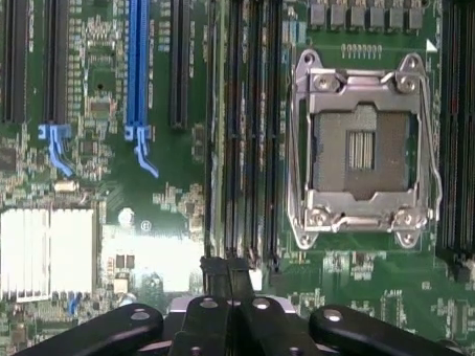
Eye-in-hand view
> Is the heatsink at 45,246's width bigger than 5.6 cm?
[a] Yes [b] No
b
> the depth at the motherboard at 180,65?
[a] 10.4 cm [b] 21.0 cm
b
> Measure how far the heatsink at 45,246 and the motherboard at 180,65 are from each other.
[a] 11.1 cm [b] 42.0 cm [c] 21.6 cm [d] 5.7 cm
a
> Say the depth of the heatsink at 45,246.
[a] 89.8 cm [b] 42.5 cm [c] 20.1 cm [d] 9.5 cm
c
